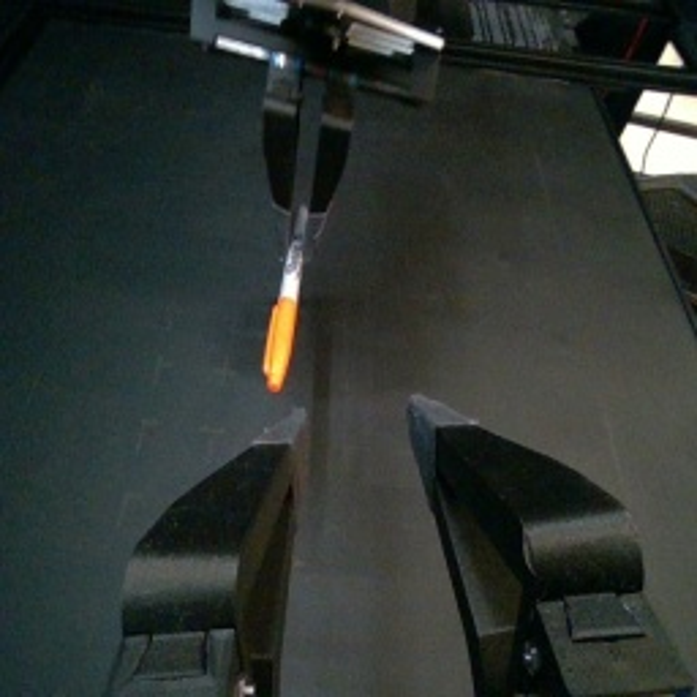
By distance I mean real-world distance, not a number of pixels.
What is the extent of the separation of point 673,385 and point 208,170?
45.4 centimetres

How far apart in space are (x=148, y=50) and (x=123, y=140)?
138 mm

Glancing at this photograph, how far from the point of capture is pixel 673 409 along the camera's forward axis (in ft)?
1.14

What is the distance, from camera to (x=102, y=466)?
0.948ft

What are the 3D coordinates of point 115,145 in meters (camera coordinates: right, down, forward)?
(-0.240, -0.161, 0.436)

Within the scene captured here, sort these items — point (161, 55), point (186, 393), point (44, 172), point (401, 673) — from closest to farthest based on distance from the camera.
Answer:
point (401, 673), point (186, 393), point (44, 172), point (161, 55)

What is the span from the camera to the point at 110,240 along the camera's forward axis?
37.8 cm

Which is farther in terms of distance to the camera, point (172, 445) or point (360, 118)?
point (360, 118)

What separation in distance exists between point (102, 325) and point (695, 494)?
468mm

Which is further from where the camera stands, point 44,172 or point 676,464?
point 44,172

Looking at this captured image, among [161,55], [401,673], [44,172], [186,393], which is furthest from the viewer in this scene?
[161,55]

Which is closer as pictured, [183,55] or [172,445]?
[172,445]

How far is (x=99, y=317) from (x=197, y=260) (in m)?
0.09

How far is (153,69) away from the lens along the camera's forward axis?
50.2 centimetres

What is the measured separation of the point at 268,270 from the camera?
0.38 meters

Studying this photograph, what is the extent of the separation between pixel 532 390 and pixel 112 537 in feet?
1.04

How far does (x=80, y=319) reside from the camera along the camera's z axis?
0.34m

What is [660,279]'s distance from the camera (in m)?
0.41

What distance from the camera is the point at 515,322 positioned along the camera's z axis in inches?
14.80

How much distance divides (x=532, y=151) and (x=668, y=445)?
0.924 feet

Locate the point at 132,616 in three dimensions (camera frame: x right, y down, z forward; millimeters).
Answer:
(-32, 29, 62)

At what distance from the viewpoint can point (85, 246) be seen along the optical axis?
1.225ft

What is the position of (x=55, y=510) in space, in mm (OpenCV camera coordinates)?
(-190, 77, 274)
